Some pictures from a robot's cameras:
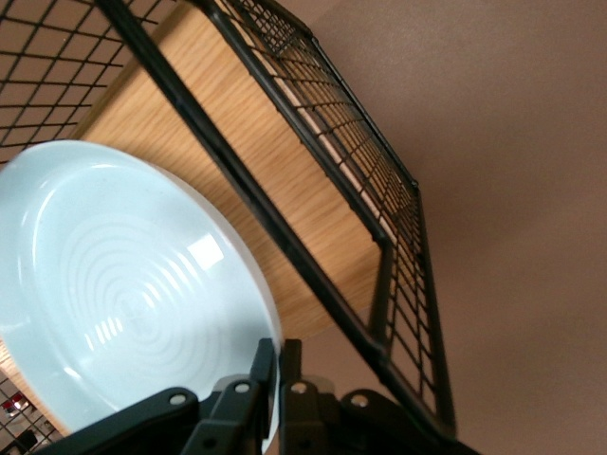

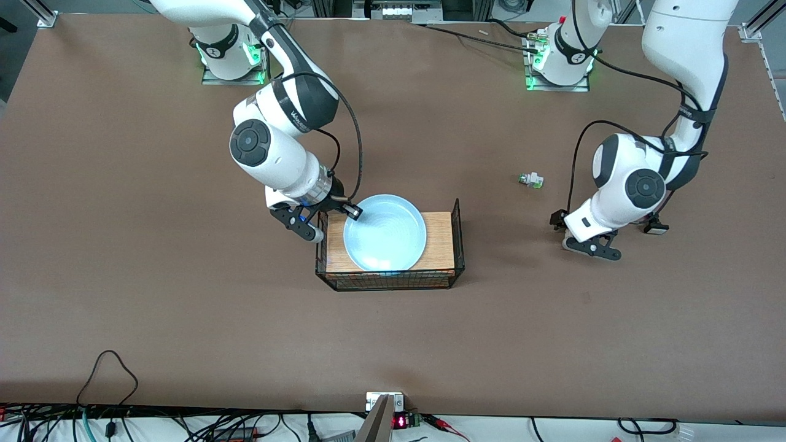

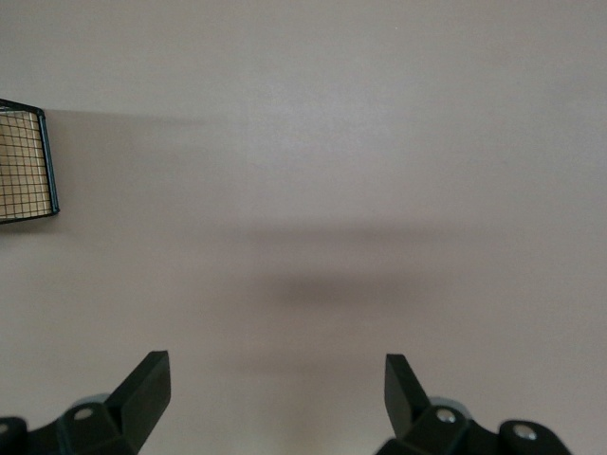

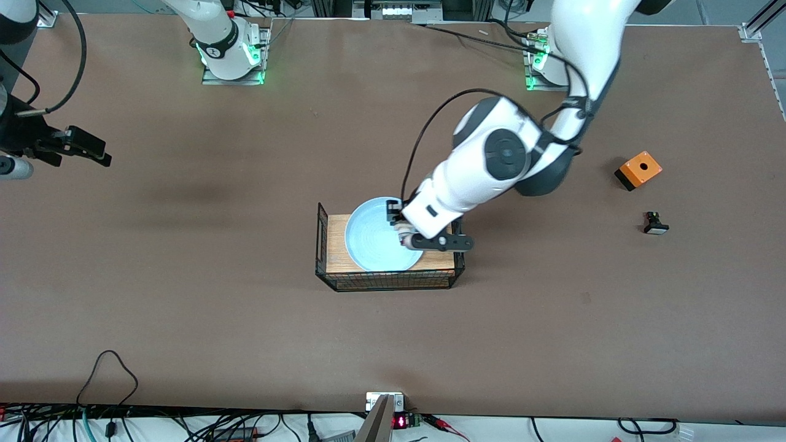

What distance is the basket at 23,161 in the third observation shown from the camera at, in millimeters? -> About 507 millimetres
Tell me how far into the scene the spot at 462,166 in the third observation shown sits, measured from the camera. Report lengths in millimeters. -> About 524 millimetres
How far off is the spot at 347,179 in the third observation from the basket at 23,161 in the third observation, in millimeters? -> About 456 millimetres
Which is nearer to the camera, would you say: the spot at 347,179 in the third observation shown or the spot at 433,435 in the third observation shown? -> The spot at 433,435 in the third observation shown
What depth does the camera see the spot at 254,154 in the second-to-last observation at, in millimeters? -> About 534 millimetres
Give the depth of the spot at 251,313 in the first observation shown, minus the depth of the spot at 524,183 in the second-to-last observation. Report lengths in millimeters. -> -366 millimetres
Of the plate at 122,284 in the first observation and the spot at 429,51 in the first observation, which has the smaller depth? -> The plate at 122,284 in the first observation
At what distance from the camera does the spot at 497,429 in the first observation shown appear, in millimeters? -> About 354 millimetres
